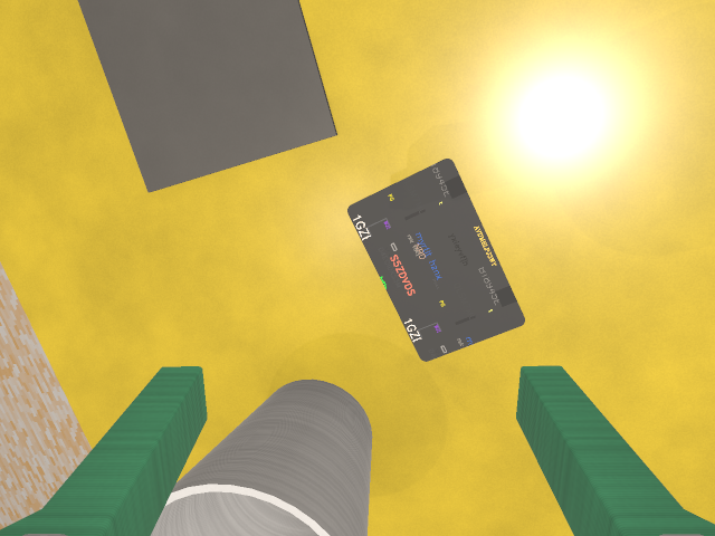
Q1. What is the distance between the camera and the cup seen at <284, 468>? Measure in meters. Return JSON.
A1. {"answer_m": 0.192}

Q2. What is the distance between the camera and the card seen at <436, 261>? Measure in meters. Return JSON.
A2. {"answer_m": 0.251}

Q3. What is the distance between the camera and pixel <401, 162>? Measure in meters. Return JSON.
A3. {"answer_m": 0.243}

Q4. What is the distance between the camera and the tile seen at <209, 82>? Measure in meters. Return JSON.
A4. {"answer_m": 0.246}

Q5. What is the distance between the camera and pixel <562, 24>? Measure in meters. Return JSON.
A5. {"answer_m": 0.217}

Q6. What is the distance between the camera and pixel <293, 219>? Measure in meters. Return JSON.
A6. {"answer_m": 0.259}

